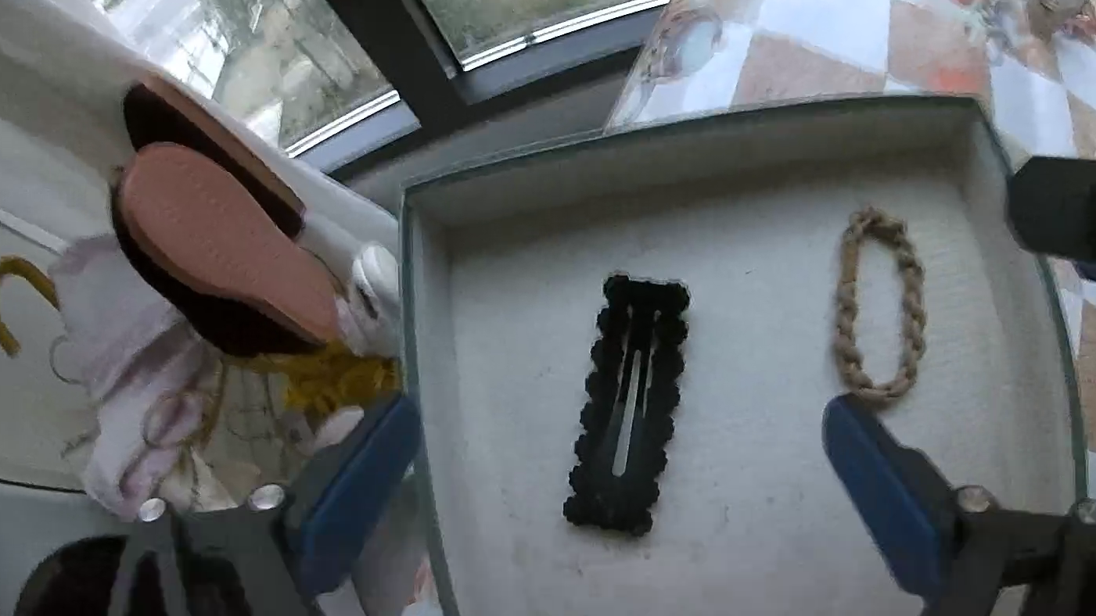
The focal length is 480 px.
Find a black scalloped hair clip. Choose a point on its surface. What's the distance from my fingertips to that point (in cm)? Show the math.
Where the fingertips would meet: pixel (618, 382), depth ≈ 13.1 cm
Black scalloped hair clip: pixel (637, 362), depth ≈ 14.8 cm
Ahead = object depth - fingertip depth = 14.8 - 13.1 = 1.7 cm
Right of the fingertips ≈ 0.6 cm
Down from the fingertips ≈ -0.2 cm
Total distance = sqrt(ahead^2 + right^2 + down^2) = sqrt(1.7^2 + 0.6^2 + (-0.2)^2) = 1.8 cm
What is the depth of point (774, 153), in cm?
15.7
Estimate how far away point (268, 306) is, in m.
0.291
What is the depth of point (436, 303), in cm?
15.4
